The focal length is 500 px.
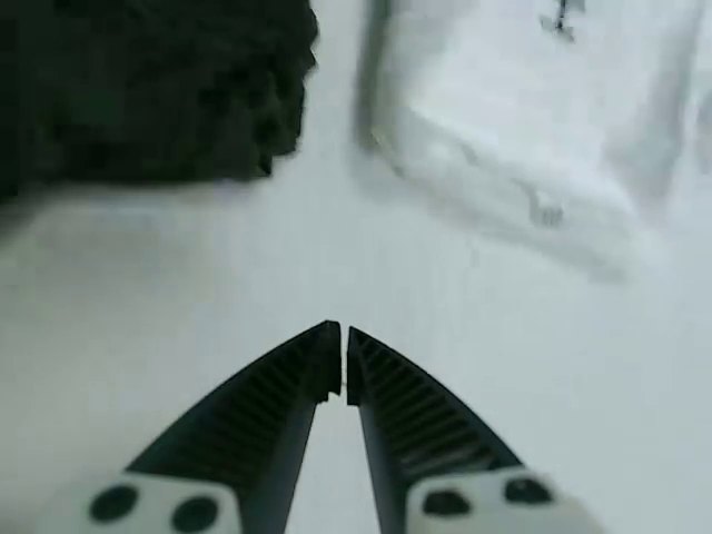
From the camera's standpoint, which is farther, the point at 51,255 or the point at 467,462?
the point at 51,255

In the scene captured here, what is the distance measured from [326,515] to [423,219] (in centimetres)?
13.5

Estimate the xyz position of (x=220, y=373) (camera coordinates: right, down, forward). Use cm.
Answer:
(-6.1, 4.4, 21.0)

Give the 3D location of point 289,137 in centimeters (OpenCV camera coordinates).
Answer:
(-3.3, -5.5, 21.2)

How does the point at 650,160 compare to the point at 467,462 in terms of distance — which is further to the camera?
the point at 650,160

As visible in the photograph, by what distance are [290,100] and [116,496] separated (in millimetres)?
170

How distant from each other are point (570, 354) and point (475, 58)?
141 mm

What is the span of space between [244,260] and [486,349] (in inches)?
4.59

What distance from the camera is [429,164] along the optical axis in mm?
206

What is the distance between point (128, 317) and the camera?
20.5 centimetres

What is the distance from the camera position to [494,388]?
0.231 metres

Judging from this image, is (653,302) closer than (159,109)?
No

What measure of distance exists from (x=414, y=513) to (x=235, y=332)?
155 mm

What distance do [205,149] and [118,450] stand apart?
0.124 metres

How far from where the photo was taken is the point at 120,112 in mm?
194

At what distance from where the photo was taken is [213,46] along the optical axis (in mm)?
200

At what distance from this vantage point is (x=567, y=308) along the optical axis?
241 millimetres

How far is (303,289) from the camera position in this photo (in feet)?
0.717

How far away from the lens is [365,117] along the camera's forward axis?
0.229m

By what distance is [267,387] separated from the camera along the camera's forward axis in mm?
105

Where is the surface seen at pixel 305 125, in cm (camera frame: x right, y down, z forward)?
(-2.8, -6.4, 22.4)

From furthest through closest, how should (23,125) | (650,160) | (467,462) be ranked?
(650,160)
(23,125)
(467,462)

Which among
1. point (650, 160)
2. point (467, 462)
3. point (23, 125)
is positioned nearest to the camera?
point (467, 462)
